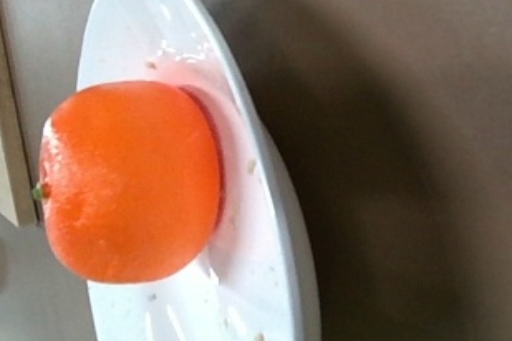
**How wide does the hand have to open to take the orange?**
5.9 cm.

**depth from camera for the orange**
20.5 cm.

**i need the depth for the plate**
21.1 cm.

